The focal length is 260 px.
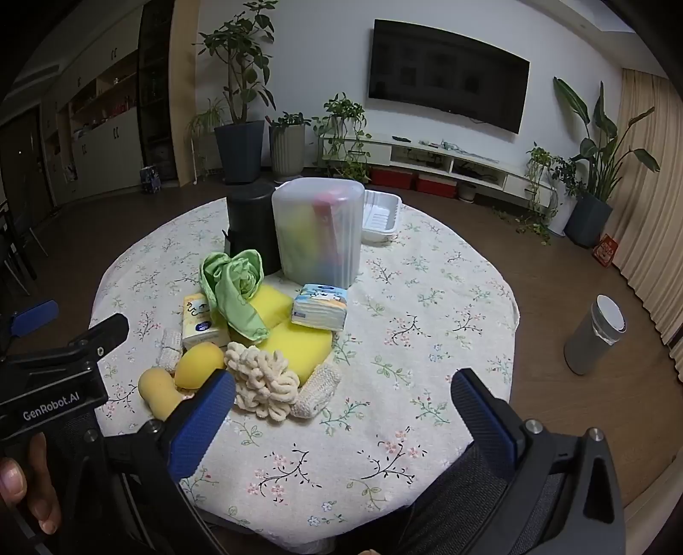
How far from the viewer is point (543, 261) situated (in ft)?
4.603

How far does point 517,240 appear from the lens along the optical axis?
61.33 inches

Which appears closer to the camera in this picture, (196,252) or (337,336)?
(337,336)

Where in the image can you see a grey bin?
(593, 337)

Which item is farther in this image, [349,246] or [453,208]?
[453,208]

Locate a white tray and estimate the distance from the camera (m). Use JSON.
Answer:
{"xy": [380, 218], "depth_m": 0.517}

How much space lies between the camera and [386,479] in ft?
0.573

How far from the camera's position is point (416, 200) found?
72.25 inches

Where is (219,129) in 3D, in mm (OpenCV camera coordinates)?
(-953, -1296, 1569)

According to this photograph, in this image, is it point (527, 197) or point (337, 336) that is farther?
point (527, 197)

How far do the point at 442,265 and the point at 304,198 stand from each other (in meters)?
0.249

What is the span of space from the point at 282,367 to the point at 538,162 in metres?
2.406

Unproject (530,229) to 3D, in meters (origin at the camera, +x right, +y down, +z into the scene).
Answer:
(1.601, -0.567, 1.750)

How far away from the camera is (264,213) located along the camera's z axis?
31.2 cm

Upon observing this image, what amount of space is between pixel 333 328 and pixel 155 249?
0.396m

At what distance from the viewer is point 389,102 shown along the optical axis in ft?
5.509

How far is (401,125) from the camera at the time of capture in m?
1.799

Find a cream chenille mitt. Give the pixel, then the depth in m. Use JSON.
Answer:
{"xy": [261, 380], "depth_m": 0.195}

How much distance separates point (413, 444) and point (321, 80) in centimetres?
234.0

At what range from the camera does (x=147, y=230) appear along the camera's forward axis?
4.635 feet
